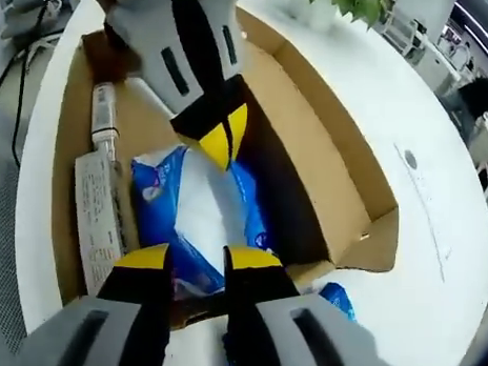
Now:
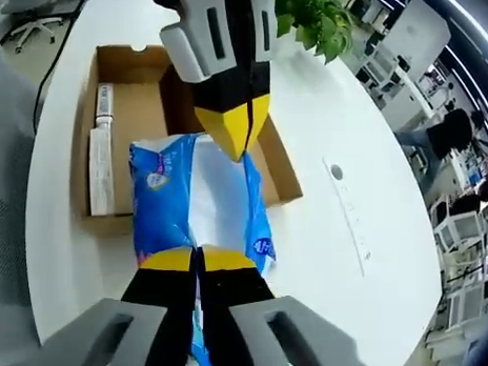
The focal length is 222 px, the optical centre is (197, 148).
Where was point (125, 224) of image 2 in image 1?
hidden
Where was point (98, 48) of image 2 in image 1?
[83, 38]
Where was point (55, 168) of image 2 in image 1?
[46, 216]
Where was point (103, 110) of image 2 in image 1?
[102, 123]
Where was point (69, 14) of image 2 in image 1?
hidden
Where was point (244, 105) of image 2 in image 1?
moved
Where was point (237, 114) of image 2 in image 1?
moved
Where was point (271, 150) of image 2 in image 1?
[349, 145]
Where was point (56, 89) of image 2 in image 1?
[44, 104]
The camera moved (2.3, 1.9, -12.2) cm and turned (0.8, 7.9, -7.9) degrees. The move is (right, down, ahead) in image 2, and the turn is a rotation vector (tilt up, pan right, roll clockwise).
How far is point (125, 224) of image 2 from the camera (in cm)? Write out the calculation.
Match in image 1: hidden, so can't triangulate
Depth by eye ≈ 22.2 cm
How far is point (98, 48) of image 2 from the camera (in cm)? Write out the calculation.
Match in image 1: (83, 38)
Lens distortion: too large to triangulate
Depth by eye ≈ 32.4 cm
